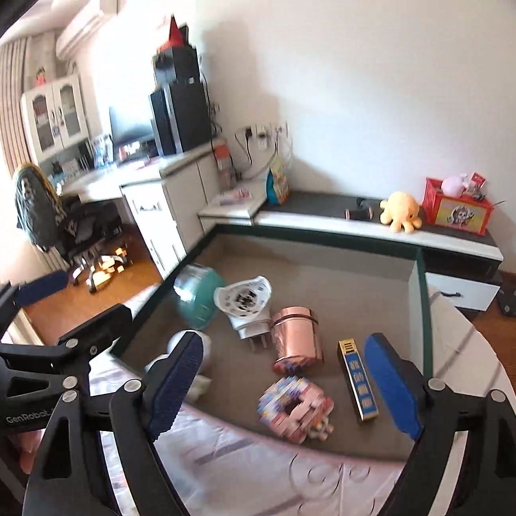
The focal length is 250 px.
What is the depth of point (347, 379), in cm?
20.0
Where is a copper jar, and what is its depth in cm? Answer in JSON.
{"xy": [294, 325], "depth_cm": 21.3}
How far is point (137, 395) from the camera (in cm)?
6.4
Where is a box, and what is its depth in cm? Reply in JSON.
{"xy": [464, 214], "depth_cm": 88.1}
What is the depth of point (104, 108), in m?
1.25
